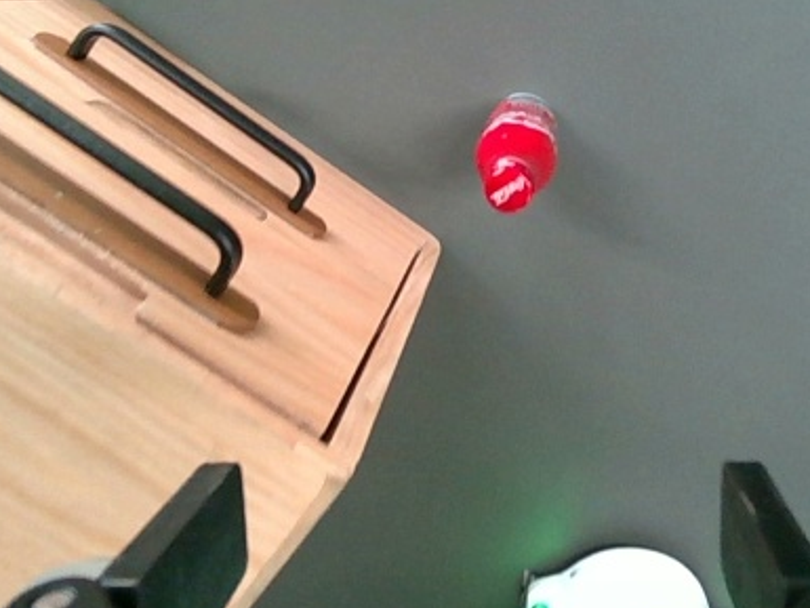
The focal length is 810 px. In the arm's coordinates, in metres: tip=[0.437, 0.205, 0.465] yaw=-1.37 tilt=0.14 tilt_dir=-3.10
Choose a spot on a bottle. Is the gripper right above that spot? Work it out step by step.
Bottle: at (518, 144)
Spot straight below the gripper: (524, 131)
Error right in the image: about -0.003 m
Error up in the image: about -0.005 m
Image right, in the arm's axes = (cos(yaw), sin(yaw)) = (cos(-1.37), sin(-1.37)) = (0.199, -0.980)
Image up, in the arm's axes = (-sin(yaw), cos(yaw)) = (0.980, 0.199)
Move = error right * image right + error up * image up = -0.003 * (0.199, -0.980) + (-0.005) * (0.980, 0.199) = (-0.005, 0.002) m
Goal = tip + move = (0.437, 0.205) + (-0.005, 0.002) = (0.432, 0.207) m
Distance to move = sqrt((-0.005)^2 + 0.002^2) = 0.005 m
Lined up (within 0.02 m)? 0.005 < 0.02, so yes
